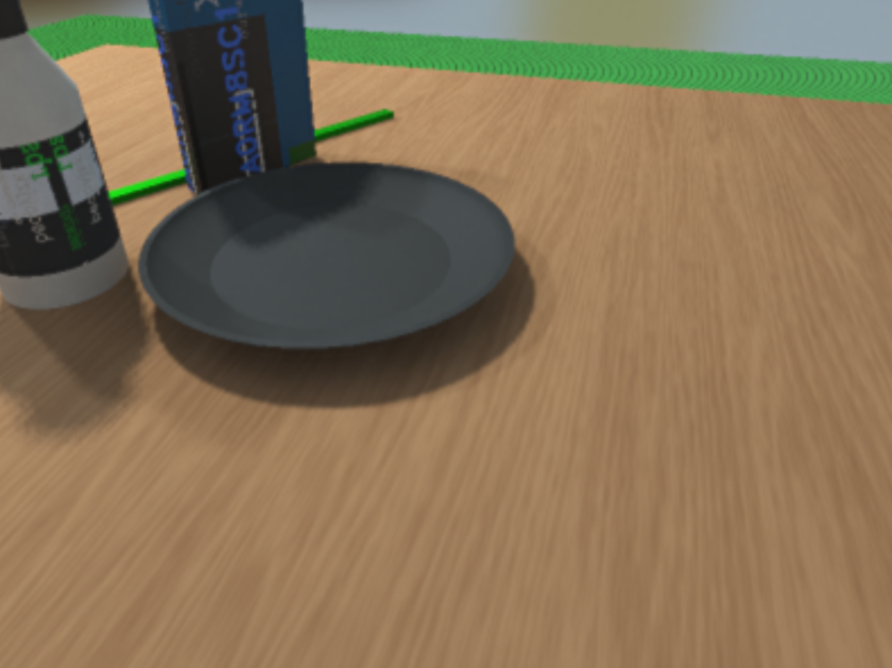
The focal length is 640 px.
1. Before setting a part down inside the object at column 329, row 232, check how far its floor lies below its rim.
1.2 centimetres
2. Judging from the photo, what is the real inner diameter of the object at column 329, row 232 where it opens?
14.6 centimetres
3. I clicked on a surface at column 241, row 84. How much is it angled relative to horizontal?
90°
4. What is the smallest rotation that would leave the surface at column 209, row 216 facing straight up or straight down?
27°
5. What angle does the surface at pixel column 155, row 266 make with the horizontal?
34°
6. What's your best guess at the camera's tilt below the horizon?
38°
